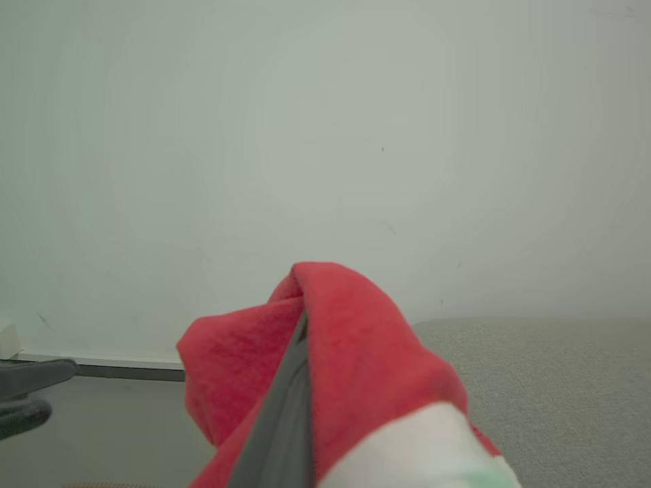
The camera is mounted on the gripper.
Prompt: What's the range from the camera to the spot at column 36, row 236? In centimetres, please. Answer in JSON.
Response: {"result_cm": 81.5}

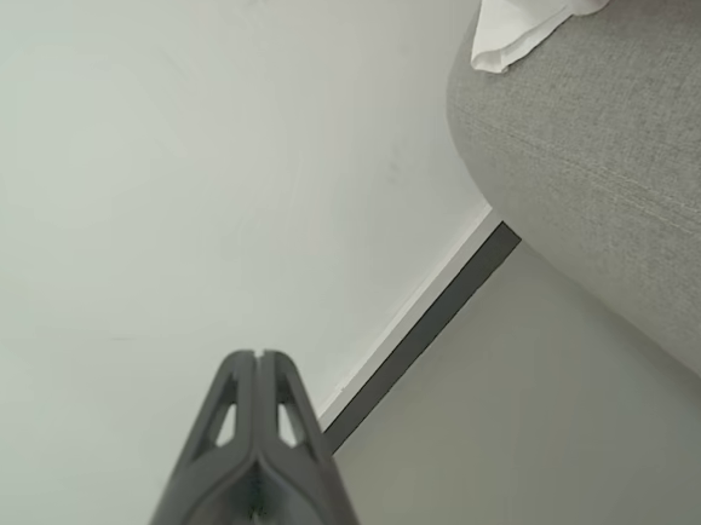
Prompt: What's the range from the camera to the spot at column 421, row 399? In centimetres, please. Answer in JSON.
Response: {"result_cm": 81.4}

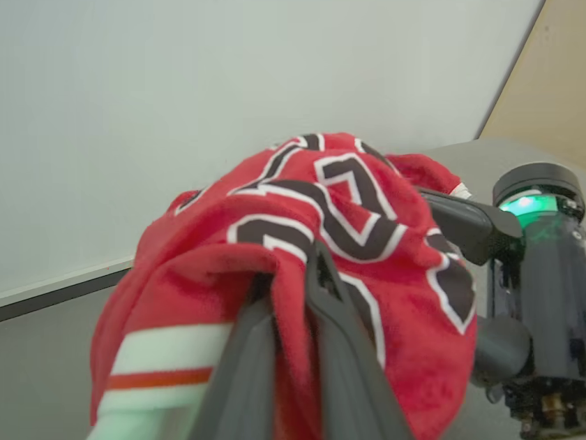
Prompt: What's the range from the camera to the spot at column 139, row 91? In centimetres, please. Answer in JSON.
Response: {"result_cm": 60.1}

